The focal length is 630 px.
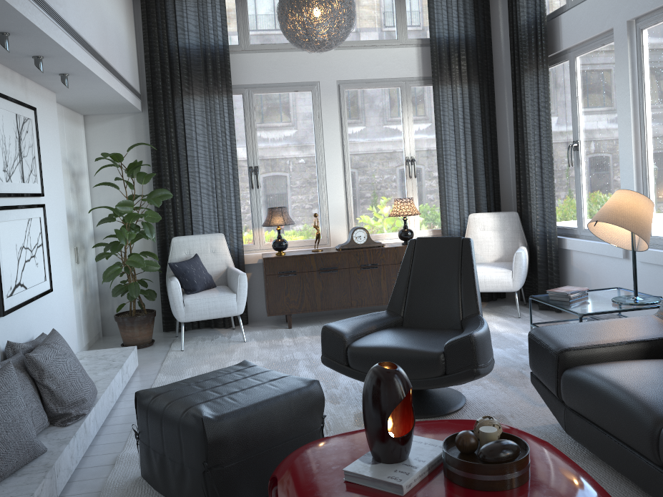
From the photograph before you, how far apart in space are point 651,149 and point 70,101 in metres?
3.99

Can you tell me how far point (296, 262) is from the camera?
204 inches

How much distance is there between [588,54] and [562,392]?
9.83 ft

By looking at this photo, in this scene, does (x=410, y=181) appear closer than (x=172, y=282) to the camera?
No

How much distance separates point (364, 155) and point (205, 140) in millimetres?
1415

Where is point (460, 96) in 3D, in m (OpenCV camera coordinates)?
(1.16, -1.38, 5.66)

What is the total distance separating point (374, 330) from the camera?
3405 millimetres

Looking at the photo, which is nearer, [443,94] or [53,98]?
[53,98]

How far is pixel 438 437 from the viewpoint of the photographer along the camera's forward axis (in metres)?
2.09

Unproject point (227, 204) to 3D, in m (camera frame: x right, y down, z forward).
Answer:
(-0.89, -0.38, 5.41)

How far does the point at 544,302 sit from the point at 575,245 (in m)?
1.51

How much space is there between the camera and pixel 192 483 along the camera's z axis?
2.29 metres

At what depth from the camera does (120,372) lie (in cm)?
380

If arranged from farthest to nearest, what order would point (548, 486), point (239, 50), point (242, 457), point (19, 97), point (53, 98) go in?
point (239, 50) → point (53, 98) → point (19, 97) → point (242, 457) → point (548, 486)

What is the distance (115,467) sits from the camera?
276cm

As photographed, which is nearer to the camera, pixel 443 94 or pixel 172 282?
pixel 172 282

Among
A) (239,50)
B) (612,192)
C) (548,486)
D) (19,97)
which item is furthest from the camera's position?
(239,50)

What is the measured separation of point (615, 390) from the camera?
7.44ft

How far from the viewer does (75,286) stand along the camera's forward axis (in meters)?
4.76

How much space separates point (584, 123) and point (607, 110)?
32 centimetres

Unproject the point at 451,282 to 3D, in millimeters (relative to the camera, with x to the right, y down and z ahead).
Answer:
(654, 186, 3457)

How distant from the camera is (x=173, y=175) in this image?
17.5ft

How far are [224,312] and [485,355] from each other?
2.46 metres
